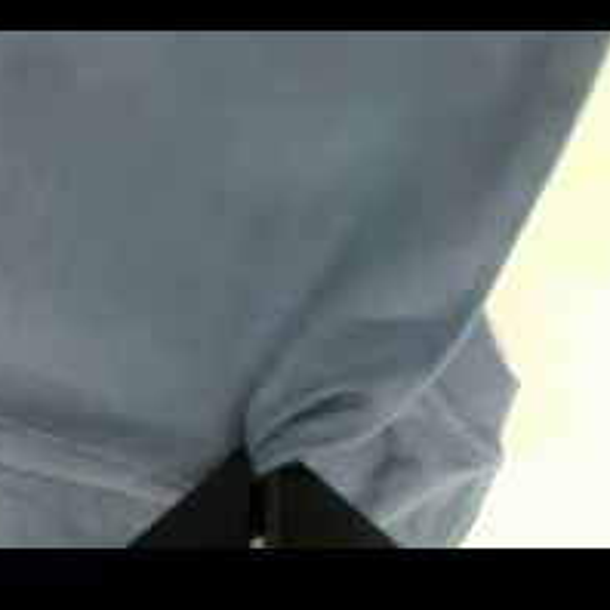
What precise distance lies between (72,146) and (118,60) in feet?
0.081

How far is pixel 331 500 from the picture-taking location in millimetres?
153

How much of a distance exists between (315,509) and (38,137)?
115mm

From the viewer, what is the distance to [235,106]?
182mm

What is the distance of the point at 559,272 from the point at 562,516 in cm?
10.0

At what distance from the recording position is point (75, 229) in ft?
0.612

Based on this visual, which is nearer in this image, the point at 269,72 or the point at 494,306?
the point at 269,72

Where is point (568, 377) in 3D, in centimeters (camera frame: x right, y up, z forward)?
(8.6, -2.4, 23.9)

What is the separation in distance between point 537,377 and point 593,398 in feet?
0.069

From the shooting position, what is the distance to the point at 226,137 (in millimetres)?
185

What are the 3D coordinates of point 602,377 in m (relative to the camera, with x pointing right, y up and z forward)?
(0.097, -0.024, 0.239)

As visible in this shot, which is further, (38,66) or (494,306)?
(494,306)

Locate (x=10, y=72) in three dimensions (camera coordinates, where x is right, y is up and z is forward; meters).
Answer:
(-0.073, 0.058, 0.173)

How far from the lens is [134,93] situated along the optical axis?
0.178 metres

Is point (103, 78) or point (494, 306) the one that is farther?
point (494, 306)

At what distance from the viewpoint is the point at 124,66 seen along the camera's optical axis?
176mm

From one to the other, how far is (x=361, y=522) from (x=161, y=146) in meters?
0.106

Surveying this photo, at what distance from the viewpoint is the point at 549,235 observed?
0.717 ft

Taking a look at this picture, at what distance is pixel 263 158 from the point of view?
0.617ft

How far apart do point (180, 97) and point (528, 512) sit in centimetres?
19.4

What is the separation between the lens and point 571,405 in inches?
9.60
